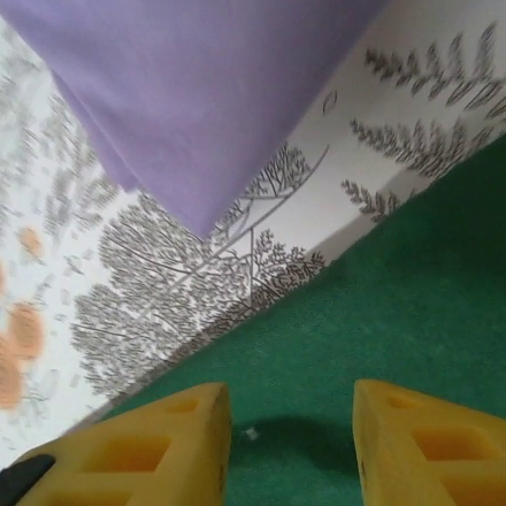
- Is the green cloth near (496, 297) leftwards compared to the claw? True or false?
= False
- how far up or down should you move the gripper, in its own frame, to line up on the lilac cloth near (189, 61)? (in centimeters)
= 6.2 up
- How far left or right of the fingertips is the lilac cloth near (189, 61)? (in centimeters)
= 2.7 left
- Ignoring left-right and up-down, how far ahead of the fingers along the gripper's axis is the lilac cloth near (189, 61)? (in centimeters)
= 6.1
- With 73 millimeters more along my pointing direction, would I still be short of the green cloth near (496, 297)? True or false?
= False
